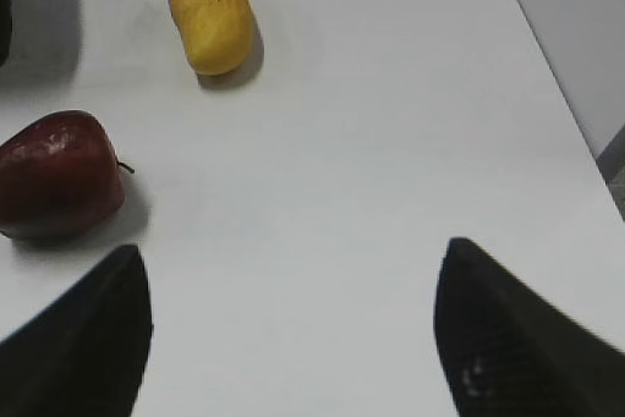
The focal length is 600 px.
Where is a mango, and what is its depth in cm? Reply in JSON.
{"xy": [213, 14], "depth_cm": 46.4}
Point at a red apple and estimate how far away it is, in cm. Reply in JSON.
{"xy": [45, 175], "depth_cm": 35.0}
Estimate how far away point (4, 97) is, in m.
0.473
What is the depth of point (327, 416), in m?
0.326
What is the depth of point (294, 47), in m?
0.517
